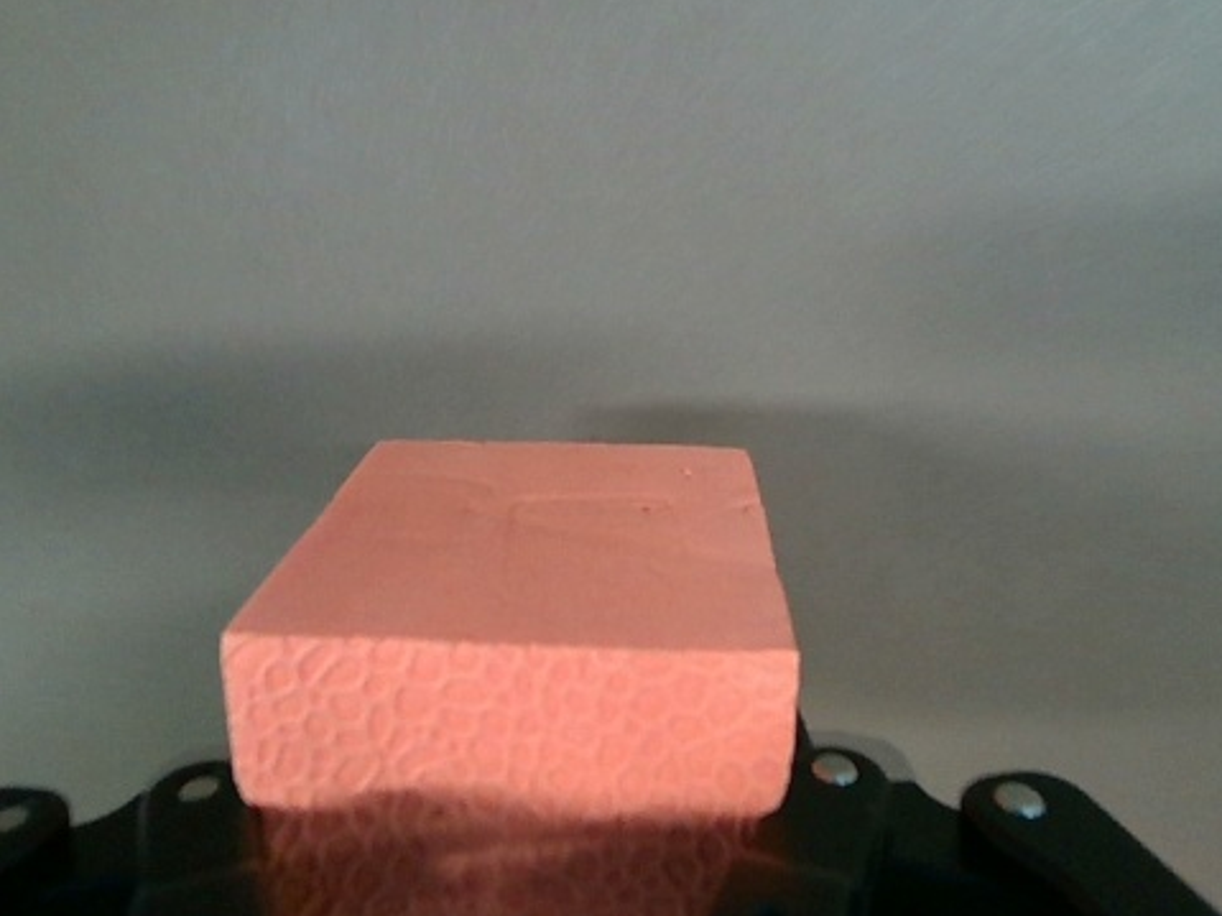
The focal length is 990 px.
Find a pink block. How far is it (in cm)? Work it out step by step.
Pixel: (534, 628)
Opposite edges: (231, 625), (792, 635)
Size in pixels = √((792 − 231)² + (635 − 625)²) = 561 px
True size ≈ 5.8 cm
Depth = focal length × true size / size in pixels = 990 × 5.8 / 561 = 10.2 cm
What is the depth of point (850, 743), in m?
0.216
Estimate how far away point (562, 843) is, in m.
0.102
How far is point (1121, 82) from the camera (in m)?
0.189
